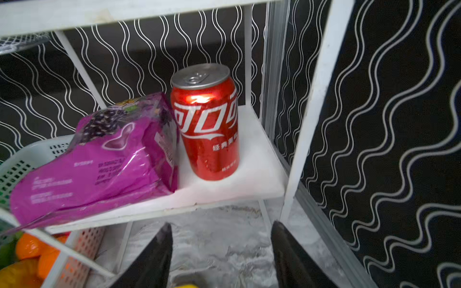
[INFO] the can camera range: 0.136 meters
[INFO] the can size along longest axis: 0.122 meters
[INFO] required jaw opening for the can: 0.057 meters
